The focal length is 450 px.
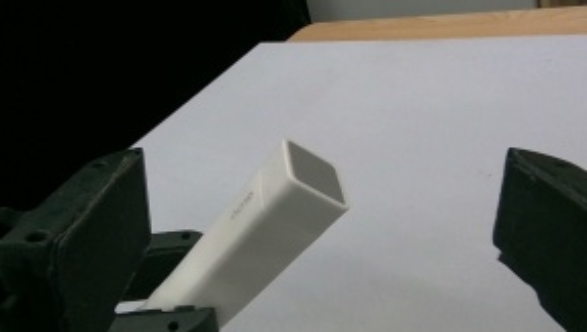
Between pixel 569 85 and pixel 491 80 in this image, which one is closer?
pixel 569 85

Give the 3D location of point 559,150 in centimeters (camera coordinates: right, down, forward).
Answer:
(16.1, -1.0, 27.3)

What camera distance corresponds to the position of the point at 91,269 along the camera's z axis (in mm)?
74

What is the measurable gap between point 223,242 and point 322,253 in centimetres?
16.6

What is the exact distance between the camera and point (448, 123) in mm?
331

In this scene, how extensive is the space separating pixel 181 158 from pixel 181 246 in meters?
0.300

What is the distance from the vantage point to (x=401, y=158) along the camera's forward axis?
1.051 feet

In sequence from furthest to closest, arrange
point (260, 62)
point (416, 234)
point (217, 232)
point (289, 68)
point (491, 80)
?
1. point (260, 62)
2. point (289, 68)
3. point (491, 80)
4. point (416, 234)
5. point (217, 232)

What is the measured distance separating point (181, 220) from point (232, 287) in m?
0.245

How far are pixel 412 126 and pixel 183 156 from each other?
225mm

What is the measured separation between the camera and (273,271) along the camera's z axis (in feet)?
0.404

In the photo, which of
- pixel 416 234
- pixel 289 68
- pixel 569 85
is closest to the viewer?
pixel 416 234

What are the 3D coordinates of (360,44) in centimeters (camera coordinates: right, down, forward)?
(7.6, -13.8, 49.9)

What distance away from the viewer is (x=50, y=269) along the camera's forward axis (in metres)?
0.064

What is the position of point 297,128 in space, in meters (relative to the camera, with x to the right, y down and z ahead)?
(0.003, -0.035, 0.407)

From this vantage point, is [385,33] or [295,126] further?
[385,33]

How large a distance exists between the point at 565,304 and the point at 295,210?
0.189 feet

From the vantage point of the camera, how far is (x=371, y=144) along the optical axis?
0.347 metres

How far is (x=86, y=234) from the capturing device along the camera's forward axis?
0.072 meters

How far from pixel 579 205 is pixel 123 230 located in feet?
0.270

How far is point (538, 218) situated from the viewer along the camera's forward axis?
87 mm

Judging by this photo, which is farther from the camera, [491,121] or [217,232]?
[491,121]

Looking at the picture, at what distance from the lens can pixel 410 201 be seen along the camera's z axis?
0.936 ft
